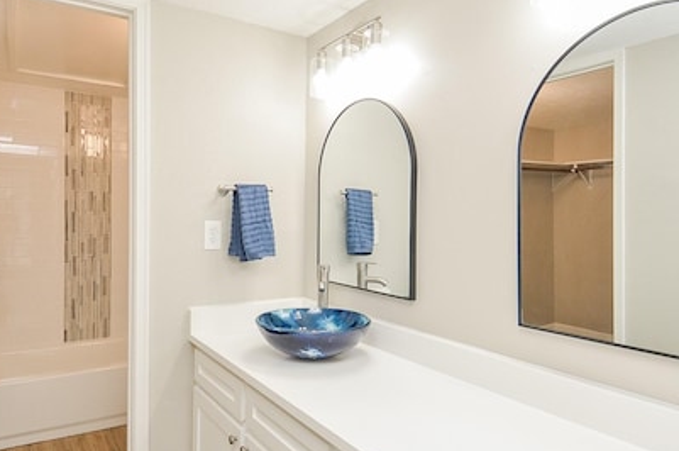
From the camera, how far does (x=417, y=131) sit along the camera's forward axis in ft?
5.97

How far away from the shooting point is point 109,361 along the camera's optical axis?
347 cm

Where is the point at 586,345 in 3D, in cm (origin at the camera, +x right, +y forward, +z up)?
(64, 129, -31)

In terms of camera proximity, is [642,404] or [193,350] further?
[193,350]

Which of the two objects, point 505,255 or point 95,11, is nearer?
point 505,255

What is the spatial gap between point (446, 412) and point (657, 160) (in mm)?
817

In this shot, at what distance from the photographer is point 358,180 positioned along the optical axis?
2.11m

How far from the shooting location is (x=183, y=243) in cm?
213

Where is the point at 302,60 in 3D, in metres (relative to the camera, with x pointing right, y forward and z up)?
(-0.19, 2.45, 0.82)

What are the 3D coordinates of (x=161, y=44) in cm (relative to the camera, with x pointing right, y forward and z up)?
(-75, 206, 76)

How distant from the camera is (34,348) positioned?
3.34 m

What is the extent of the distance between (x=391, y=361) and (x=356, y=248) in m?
0.54

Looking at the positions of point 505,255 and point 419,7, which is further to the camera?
point 419,7

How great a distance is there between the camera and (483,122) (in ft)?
5.14

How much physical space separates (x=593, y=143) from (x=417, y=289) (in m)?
0.77

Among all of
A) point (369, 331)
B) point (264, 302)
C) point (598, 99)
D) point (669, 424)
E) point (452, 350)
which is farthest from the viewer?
point (264, 302)

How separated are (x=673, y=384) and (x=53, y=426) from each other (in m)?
3.06

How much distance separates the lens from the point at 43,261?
3386 millimetres

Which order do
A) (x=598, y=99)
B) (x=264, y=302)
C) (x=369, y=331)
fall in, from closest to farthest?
(x=598, y=99), (x=369, y=331), (x=264, y=302)

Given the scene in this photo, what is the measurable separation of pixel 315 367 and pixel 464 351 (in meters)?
0.50

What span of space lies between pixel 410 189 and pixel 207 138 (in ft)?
3.13

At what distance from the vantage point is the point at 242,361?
5.65 ft

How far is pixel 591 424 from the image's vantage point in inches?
48.3
